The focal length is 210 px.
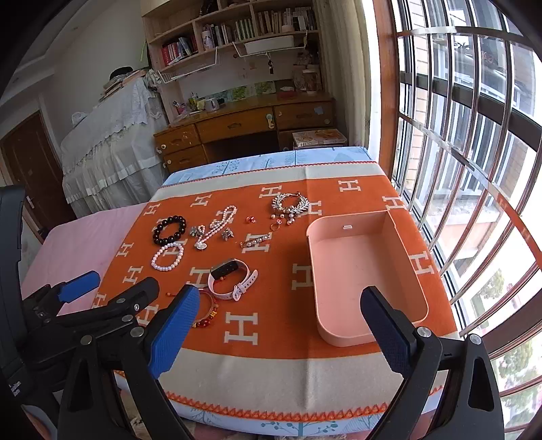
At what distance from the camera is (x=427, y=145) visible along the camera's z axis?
0.58m

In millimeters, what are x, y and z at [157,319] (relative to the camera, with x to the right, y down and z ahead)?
(-54, 38, 74)

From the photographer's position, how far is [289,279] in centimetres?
29.4

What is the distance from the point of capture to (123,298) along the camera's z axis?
100 mm

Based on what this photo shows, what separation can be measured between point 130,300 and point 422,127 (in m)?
0.88

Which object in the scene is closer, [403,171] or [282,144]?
[403,171]

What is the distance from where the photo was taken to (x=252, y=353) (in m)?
0.22

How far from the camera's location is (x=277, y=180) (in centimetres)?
49.0

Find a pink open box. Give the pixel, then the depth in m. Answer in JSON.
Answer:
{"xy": [359, 270], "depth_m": 0.280}

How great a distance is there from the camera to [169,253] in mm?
372

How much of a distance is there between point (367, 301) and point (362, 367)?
0.508ft

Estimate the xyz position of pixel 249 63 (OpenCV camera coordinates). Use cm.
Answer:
(-24.2, -132.6, 120.6)

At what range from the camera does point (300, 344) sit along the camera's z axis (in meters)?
0.22

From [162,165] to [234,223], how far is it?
1354 millimetres

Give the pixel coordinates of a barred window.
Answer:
[474,169]

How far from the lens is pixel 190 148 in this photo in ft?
3.98

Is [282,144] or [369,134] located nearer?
[369,134]

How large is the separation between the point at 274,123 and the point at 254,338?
1.16 metres

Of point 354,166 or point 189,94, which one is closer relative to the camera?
point 354,166
